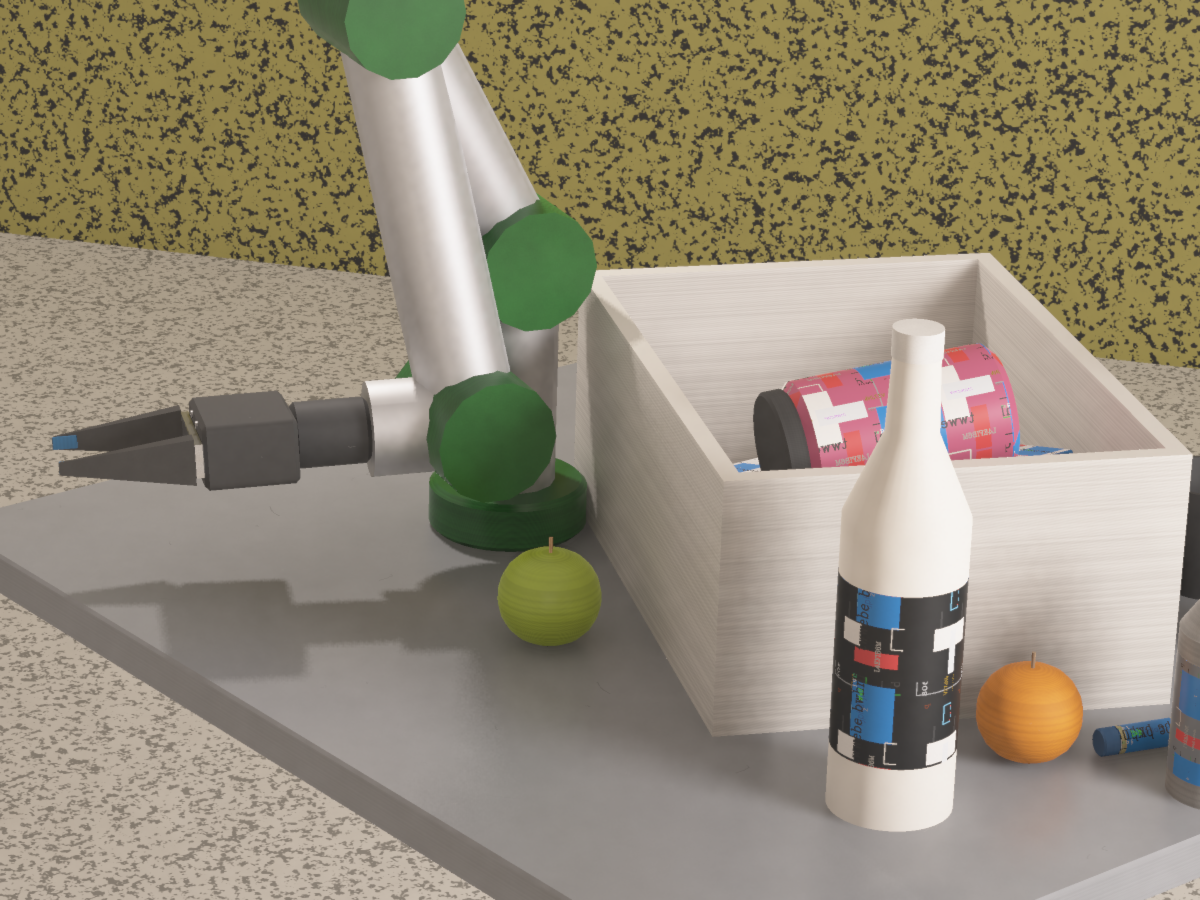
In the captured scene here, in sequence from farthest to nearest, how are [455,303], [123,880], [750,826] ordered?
[123,880] → [455,303] → [750,826]

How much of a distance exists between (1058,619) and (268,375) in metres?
2.65

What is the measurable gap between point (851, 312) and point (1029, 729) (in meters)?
0.49

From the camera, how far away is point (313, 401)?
2528mm

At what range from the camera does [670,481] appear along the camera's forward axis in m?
2.43

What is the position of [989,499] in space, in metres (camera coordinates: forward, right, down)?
(2.338, 0.239, 0.030)

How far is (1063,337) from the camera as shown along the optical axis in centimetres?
255.5

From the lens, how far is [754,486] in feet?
7.54

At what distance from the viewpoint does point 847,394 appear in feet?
7.78

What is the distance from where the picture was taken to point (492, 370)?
2522 mm

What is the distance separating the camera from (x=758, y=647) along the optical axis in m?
2.34

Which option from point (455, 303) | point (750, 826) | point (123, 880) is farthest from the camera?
point (123, 880)

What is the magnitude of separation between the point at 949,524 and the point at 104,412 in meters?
2.73

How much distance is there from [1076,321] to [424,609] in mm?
2674

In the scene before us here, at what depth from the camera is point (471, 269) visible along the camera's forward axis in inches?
98.68

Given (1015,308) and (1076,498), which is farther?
(1015,308)

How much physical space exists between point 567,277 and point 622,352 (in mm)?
69

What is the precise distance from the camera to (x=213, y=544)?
2617 mm

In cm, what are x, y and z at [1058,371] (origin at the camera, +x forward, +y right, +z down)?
(255.3, 30.7, -5.3)

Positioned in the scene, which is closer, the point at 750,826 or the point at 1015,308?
the point at 750,826

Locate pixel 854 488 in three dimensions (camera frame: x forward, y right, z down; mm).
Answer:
(2203, 147, 22)

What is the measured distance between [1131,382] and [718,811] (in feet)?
9.27

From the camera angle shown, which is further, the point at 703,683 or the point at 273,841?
the point at 273,841
